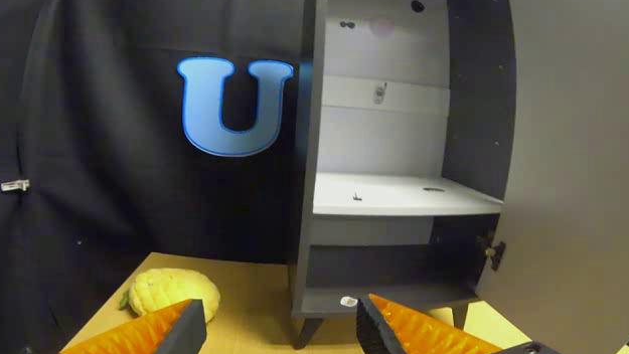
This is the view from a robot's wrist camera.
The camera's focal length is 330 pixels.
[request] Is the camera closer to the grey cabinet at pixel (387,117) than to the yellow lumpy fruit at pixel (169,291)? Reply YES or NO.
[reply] NO
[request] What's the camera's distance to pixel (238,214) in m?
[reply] Approximately 0.920 m
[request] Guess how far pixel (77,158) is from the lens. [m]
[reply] Approximately 0.770 m
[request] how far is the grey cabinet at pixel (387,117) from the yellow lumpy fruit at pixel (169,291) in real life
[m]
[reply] Approximately 0.655 m
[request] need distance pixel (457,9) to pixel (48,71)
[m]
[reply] Approximately 1.174 m
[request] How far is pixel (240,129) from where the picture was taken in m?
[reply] Approximately 0.874 m
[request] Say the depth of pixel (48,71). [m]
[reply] Approximately 0.665 m
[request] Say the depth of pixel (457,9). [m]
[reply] Approximately 0.659 m
